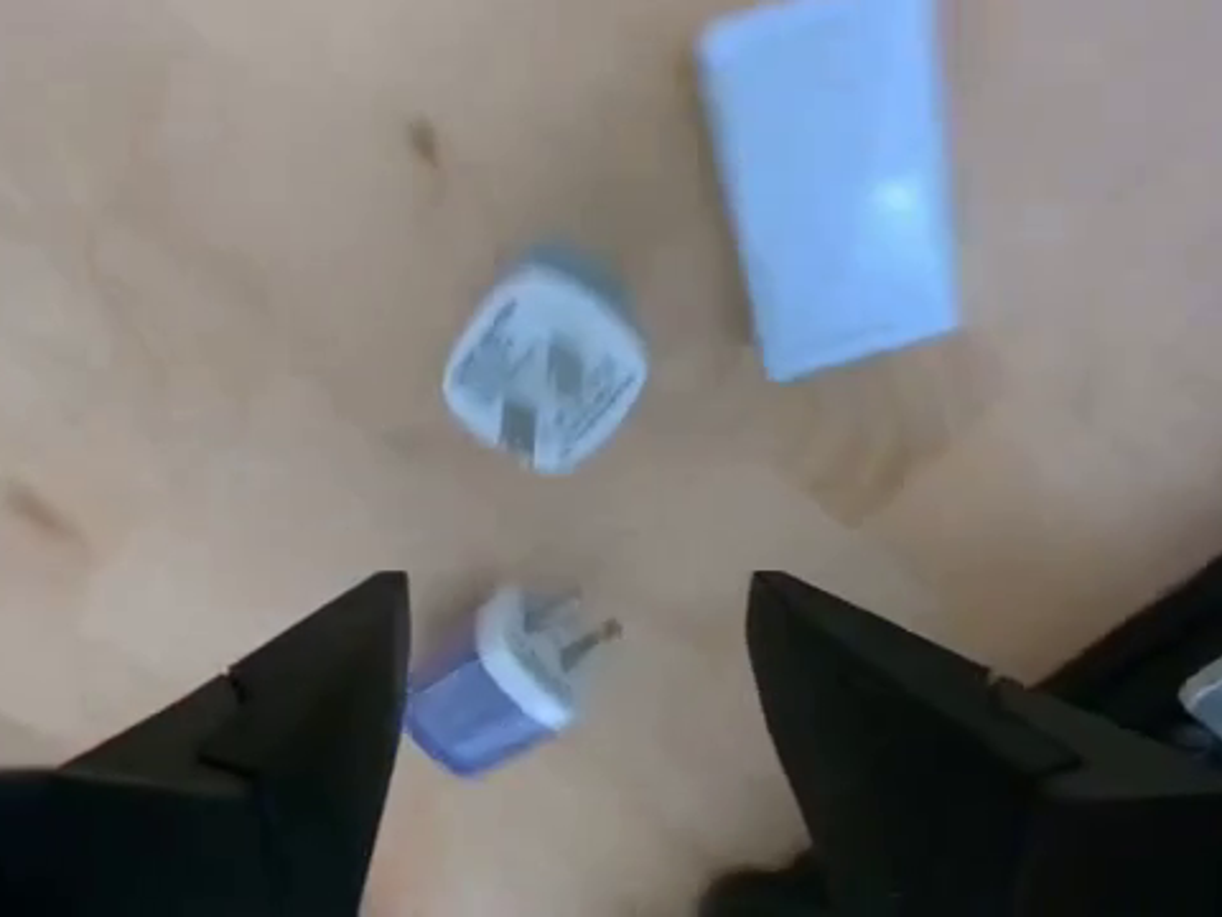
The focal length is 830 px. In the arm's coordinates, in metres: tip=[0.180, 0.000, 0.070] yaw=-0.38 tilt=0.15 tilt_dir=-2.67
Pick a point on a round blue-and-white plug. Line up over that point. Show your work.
Round blue-and-white plug: pixel (546, 370)
Spot straight below the gripper: (579, 455)
Error right in the picture ≈ -0.007 m
Error up in the picture ≈ 0.015 m
Picture right, in the arm's axes = (cos(yaw), sin(yaw)) = (cos(-0.38), sin(-0.38)) = (0.929, -0.371)
Picture up, in the arm's axes = (-sin(yaw), cos(yaw)) = (0.371, 0.929)
Move = error right · picture right + error up · picture up = -0.007 · (0.929, -0.371) + 0.015 · (0.371, 0.929) = (-0.001, 0.017) m
New position = tip + move = (0.180, 0.000) + (-0.001, 0.017) = (0.179, 0.017) m
Length of the move = √((-0.001)² + 0.017²) = 0.017 m
Lined up to begin with (within 0.02 m)? 0.017 < 0.02, so yes
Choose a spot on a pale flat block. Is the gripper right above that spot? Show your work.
Pale flat block: pixel (831, 177)
Spot straight below the gripper: (579, 455)
Error right in the picture ≈ 0.041 m
Error up in the picture ≈ 0.046 m
Picture right, in the arm's axes = (cos(yaw), sin(yaw)) = (cos(-0.38), sin(-0.38)) = (0.929, -0.371)
Picture up, in the arm's axes = (-sin(yaw), cos(yaw)) = (0.371, 0.929)
Move = error right · picture right + error up · picture up = 0.041 · (0.929, -0.371) + 0.046 · (0.371, 0.929) = (0.055, 0.028) m
New position = tip + move = (0.180, 0.000) + (0.055, 0.028) = (0.235, 0.028) m
Length of the move = √(0.055² + 0.028²) = 0.062 m
Lined up (within 0.02 m)? 0.062 ≥ 0.02, so no
